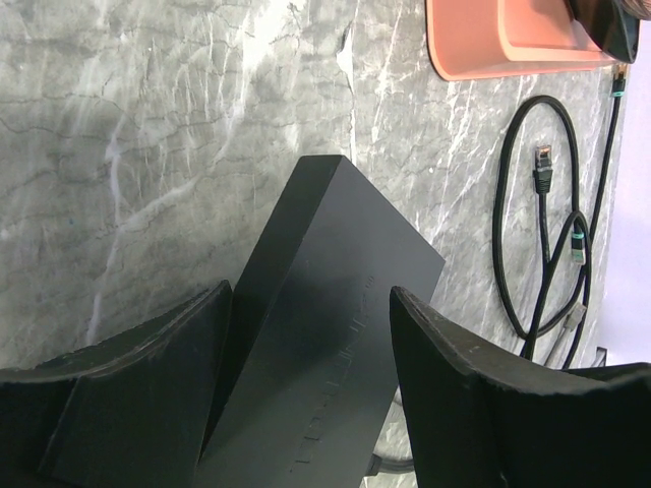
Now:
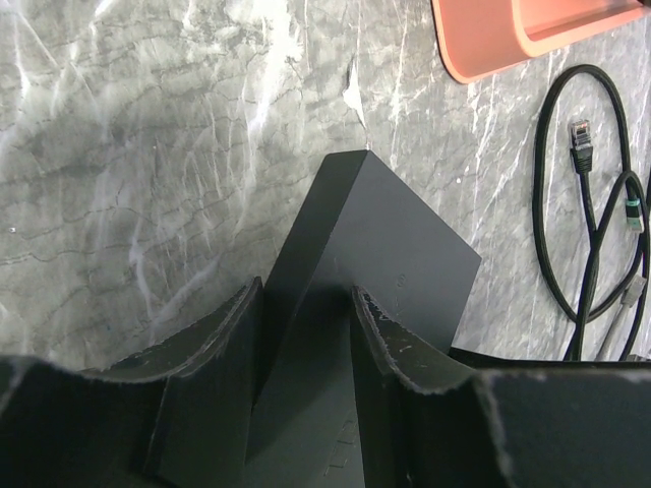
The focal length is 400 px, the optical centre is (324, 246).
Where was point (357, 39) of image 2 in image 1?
[356, 8]
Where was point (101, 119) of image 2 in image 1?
[99, 3]
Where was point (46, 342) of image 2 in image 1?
[0, 219]
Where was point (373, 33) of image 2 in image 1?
[371, 7]
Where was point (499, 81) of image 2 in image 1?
[476, 89]
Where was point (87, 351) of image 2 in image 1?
[44, 241]
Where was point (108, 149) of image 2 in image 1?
[102, 36]
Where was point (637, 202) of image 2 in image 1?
[581, 236]
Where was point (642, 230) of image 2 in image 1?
[584, 262]
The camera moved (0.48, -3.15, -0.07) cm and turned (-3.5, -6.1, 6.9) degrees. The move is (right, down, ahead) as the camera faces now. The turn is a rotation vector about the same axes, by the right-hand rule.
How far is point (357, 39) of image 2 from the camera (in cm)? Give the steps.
In image 1: (356, 8)
Lens distortion: small
Without the rotation = (356, 8) rotated by (3.5, 6.1, -6.9) degrees = (369, -34)
Disparity in y = -34 - 39 = -73 px
Pixels from centre = -34 - 246 = -280 px
Depth = (focal length * move down - pixels from centre * move ahead) / disparity = (400 * (-3.15) - (-280) * (-0.07)) / (-73) = (-1260 - 19.6) / (-73) = -1279.6 / (-73) = 17.5 cm
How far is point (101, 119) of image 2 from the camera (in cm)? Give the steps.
In image 1: (99, 3)
Lens distortion: small
Without the rotation = (99, 3) rotated by (3.5, 6.1, -6.9) degrees = (117, 10)
Disparity in y = 10 - 119 = -109 px
Pixels from centre = 10 - 246 = -236 px
Depth = (focal length * move down - pixels from centre * move ahead) / disparity = (400 * (-3.15) - (-236) * (-0.07)) / (-109) = (-1260 - 16.52) / (-109) = -1276.52 / (-109) = 11.7 cm
